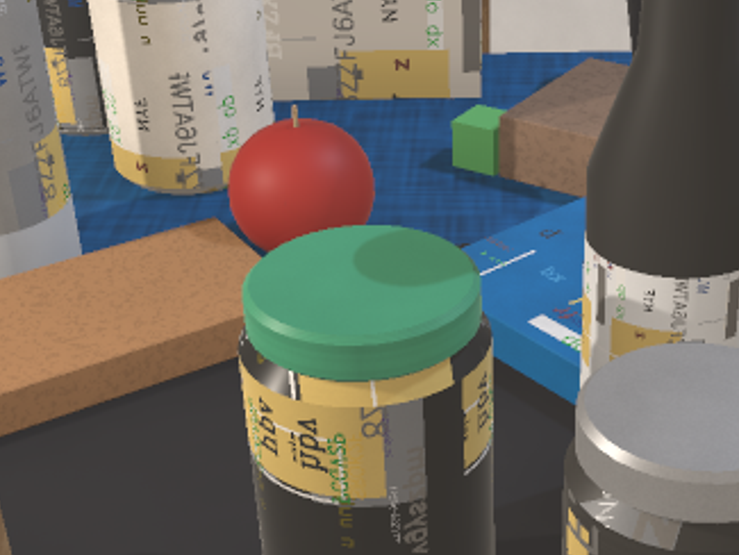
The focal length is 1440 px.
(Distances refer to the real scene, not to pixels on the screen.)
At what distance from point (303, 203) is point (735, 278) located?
0.269 meters

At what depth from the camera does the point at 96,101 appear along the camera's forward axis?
845 mm

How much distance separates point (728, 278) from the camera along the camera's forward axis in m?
0.445

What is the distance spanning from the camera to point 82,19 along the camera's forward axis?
821 mm

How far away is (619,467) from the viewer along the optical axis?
329 millimetres

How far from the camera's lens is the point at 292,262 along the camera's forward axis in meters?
0.425

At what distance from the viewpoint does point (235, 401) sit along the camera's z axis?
604 millimetres

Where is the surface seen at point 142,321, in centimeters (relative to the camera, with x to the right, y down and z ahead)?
(-9.8, 1.9, 62.5)

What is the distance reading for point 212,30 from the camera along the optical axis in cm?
73.9

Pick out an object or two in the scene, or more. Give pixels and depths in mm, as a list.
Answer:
- block (476, 139): 780 mm
- box (5, 353): 608 mm
- jar (176, 28): 733 mm

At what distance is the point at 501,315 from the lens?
24.18 inches

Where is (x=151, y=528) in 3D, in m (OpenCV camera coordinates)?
(-0.081, 0.093, 0.533)
